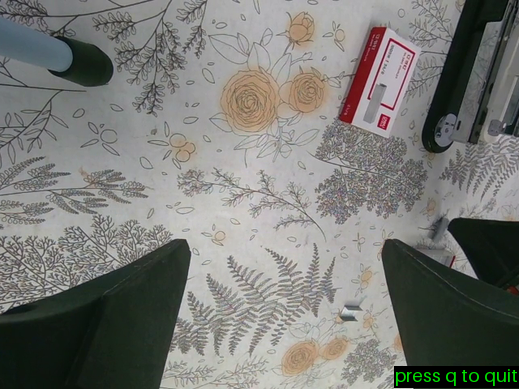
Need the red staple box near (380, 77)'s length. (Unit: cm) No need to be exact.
My estimate is 7 centimeters.
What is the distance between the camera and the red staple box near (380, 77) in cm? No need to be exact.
It's about 24 centimeters away.
